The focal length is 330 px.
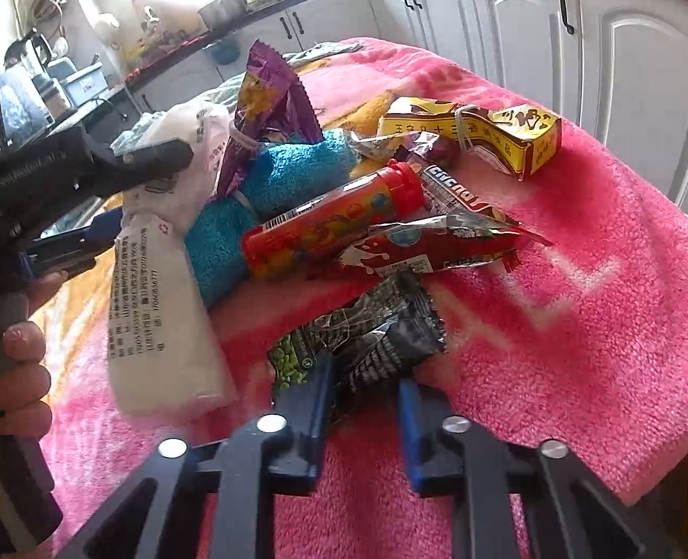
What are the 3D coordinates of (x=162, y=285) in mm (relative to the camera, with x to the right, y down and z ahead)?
(-75, 2, 121)

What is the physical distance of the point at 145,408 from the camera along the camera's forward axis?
105mm

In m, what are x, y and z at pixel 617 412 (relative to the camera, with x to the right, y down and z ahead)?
(0.096, 0.047, 0.078)

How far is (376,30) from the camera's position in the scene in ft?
4.348

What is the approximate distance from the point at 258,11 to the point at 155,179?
1617mm

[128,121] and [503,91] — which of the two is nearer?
[503,91]

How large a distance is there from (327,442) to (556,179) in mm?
176

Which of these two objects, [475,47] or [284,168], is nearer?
[284,168]

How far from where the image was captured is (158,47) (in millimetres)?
1297

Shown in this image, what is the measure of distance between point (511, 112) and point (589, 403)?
0.166m

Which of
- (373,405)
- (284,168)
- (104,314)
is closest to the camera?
(373,405)

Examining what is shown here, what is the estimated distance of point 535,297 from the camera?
4.71 inches

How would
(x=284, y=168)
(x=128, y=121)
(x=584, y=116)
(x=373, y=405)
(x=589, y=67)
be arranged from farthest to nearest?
(x=128, y=121) > (x=584, y=116) > (x=589, y=67) > (x=284, y=168) > (x=373, y=405)

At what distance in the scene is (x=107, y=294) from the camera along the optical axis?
9.53 inches

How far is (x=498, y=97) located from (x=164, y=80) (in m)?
1.634

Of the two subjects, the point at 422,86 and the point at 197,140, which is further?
the point at 422,86

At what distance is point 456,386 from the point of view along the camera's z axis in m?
0.111

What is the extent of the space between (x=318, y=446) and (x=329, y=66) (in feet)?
1.688

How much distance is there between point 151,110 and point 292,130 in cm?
166.4

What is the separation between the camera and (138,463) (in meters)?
0.129

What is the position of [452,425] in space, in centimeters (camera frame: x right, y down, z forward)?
(2.8, 3.8, 7.6)

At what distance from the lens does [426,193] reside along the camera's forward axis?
16.0 centimetres

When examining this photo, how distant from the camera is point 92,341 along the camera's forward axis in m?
0.210
